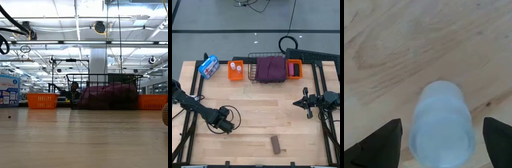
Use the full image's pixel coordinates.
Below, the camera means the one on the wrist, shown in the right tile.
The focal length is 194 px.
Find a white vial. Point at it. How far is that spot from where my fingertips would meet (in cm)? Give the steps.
Where the fingertips would meet: at (443, 124), depth ~ 11.0 cm
White vial: at (441, 124), depth ~ 9.5 cm
Forward = object depth - fingertip depth = 9.5 - 11.0 = -1.5 cm
Right of the fingertips ~ -0.2 cm
Down from the fingertips ~ -0.2 cm
Distance = sqrt(forward**2 + right**2 + down**2) = sqrt((-1.5)**2 + (-0.2)**2 + (-0.2)**2) = 1.5 cm
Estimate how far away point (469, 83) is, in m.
0.150
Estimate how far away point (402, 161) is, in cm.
17.9
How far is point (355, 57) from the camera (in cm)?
15.4
